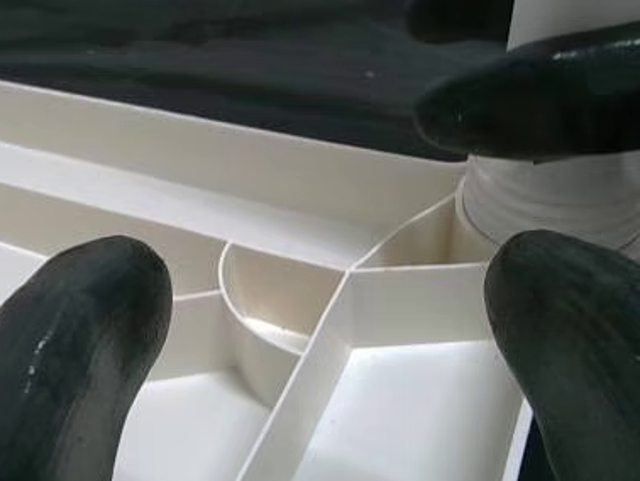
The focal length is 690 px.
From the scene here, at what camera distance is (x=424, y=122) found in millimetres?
157

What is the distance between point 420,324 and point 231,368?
55mm

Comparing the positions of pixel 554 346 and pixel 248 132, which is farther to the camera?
pixel 248 132

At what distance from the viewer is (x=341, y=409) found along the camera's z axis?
0.569 ft

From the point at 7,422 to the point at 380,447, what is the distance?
0.394 ft

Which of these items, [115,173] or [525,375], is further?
[115,173]

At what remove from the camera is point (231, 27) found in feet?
1.38

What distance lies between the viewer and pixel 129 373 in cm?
8.6

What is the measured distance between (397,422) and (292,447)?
27 mm

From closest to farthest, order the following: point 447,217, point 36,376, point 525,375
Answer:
point 36,376
point 525,375
point 447,217

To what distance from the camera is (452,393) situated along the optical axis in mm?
173

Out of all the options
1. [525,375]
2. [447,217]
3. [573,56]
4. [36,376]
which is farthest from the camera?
[447,217]

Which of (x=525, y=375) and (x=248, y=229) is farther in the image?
(x=248, y=229)

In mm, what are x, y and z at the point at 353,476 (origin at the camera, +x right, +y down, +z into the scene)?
(7, 54, 159)

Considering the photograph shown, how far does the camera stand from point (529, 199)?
0.571 ft

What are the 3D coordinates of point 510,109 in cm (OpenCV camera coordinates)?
(3.7, -2.6, 13.7)

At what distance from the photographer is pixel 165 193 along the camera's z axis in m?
0.24

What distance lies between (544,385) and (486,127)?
0.229 feet

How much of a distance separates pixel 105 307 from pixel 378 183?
151 mm

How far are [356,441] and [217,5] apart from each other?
362 mm

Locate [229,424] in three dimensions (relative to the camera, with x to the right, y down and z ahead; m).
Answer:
(-0.024, 0.049, 0.185)

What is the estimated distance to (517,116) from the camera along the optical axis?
137 millimetres

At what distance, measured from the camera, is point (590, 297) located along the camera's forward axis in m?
0.08
